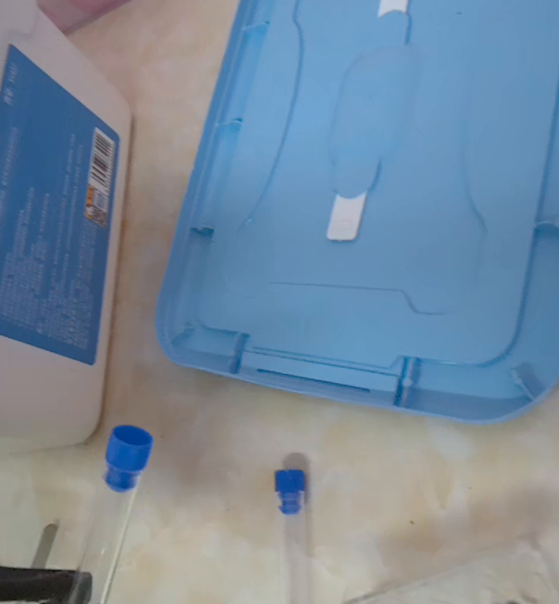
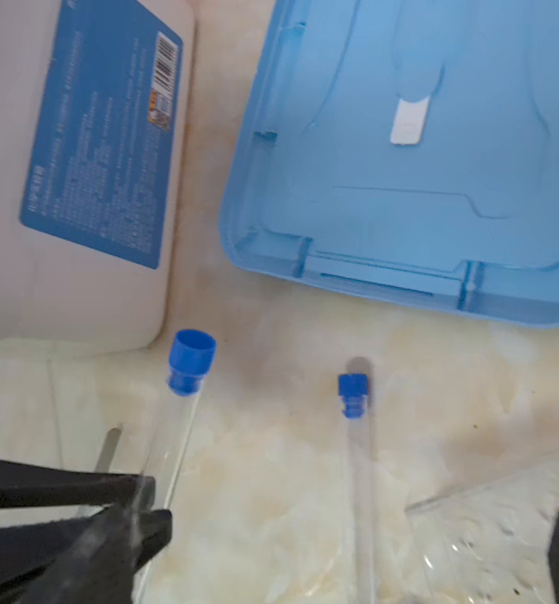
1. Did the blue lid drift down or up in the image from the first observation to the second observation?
Up
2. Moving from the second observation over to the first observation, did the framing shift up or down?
Up
